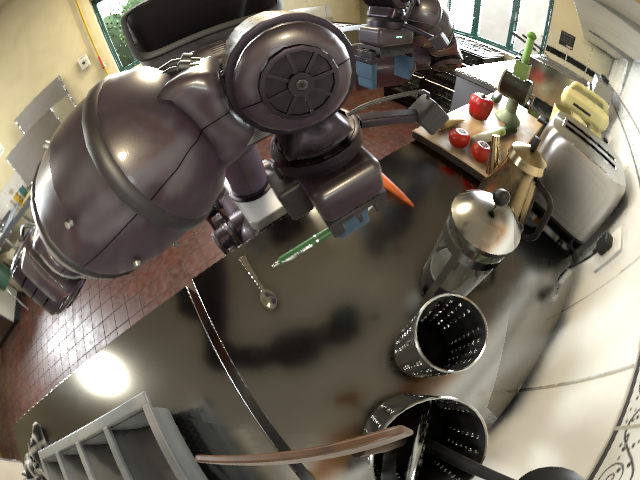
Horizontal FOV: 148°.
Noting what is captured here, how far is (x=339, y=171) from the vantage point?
0.525 feet

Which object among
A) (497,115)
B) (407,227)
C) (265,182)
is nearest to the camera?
(407,227)

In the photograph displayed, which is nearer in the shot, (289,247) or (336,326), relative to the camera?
(336,326)

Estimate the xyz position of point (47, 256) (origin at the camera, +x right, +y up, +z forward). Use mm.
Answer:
(-213, -13, 108)

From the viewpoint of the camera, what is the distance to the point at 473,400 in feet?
0.899

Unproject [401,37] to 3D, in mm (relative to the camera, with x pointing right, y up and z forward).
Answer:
(140, 348, 309)

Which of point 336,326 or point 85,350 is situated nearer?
point 336,326

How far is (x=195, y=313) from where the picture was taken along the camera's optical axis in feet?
1.340

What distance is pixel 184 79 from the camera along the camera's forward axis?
0.088 m

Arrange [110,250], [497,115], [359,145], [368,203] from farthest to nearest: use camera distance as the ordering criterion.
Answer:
1. [497,115]
2. [368,203]
3. [359,145]
4. [110,250]

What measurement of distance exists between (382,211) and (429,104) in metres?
0.335

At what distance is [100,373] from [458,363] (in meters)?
0.682

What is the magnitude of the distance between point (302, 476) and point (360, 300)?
0.307 metres

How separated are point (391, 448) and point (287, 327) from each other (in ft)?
0.824

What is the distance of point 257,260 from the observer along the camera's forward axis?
0.459 meters

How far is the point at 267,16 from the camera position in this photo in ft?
0.270

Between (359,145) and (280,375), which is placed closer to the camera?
(359,145)

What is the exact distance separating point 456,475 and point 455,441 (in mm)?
64

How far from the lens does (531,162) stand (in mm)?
262

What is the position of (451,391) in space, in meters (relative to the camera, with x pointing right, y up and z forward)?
(0.200, -0.231, 0.290)

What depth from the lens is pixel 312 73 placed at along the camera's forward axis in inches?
3.88

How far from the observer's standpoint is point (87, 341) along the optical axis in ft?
4.050

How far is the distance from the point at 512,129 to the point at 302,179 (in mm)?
800
